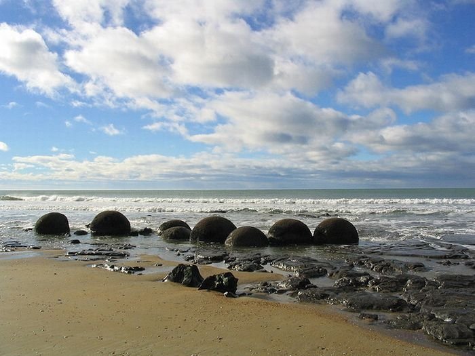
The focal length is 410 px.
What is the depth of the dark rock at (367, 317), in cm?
659.0
